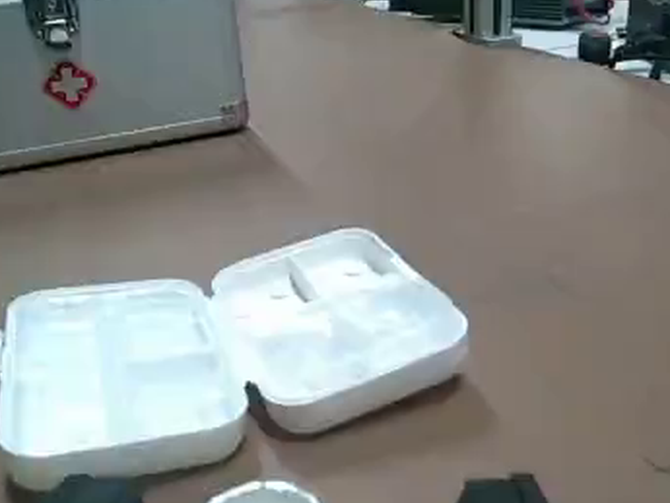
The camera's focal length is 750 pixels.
**How far from the camera would you say the medicine box @ (232, 348) is?**
27.3 cm

**Could you check which is nearer to the camera, the spot at (303, 245) or the silver case @ (43, 24)?**
the spot at (303, 245)

**Can you estimate how far the silver case @ (43, 24) is from the medicine box @ (232, 348)?**
31.9 cm

**How far into the scene is the spot at (589, 488), counting from the camera?**
21.5 cm

**What is the distance between the spot at (303, 245) and the spot at (121, 317), measured point to point?**
8.5 cm

